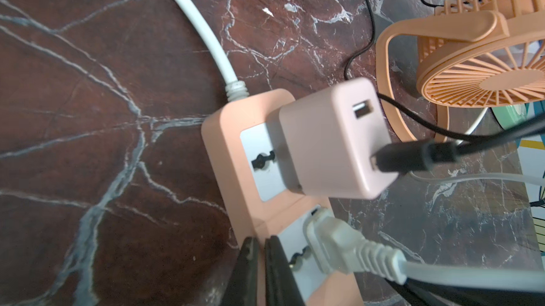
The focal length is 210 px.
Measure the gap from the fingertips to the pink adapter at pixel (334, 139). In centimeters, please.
I'd put it at 5.7 centimeters.
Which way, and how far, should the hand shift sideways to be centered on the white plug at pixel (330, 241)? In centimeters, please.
Something like 3.3 centimeters right.
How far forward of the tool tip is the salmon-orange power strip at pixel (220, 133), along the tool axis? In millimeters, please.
Around 25 millimeters to go.
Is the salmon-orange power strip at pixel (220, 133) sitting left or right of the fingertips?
Left, as far as I can tell.
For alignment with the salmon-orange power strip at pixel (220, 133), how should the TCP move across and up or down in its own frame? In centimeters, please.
You'd move 1.9 centimeters left and 4.0 centimeters up.
